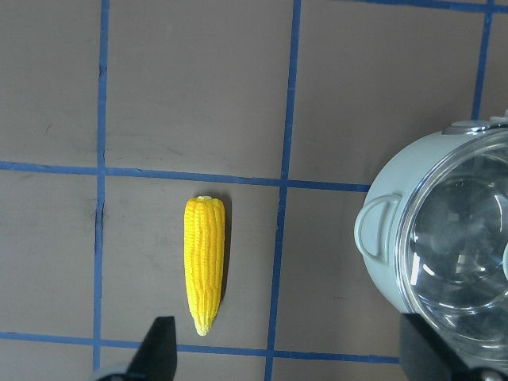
[request] Suppose the corn is pushed on its left side, camera view. Does it slide toward the lid?
[reply] Yes.
[request] Which one, the corn or the lid, is not the leftmost of the two?
[reply] The lid.
